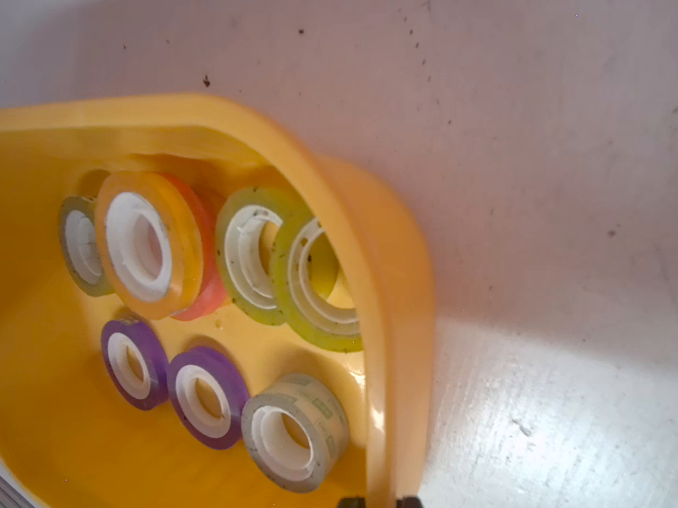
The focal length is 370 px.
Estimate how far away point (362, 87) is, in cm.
12.7
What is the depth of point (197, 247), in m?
0.150
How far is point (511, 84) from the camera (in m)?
0.107
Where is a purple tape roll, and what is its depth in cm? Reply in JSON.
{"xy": [201, 365], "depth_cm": 18.4}
